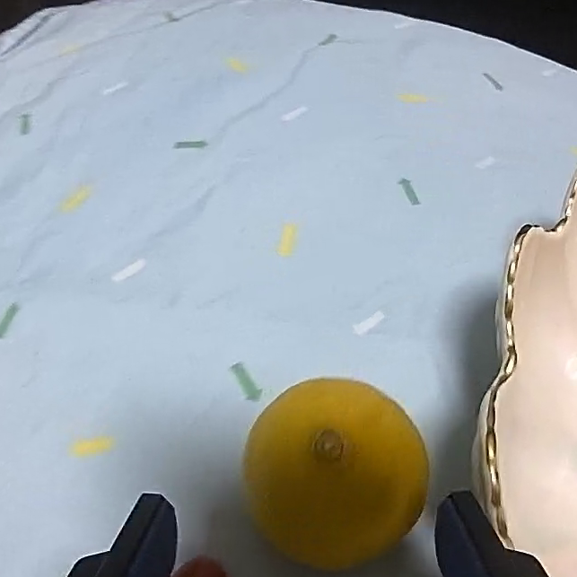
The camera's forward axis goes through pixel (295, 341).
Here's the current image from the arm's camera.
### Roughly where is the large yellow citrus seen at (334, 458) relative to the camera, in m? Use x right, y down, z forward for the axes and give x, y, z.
(0.007, 0.025, 0.137)

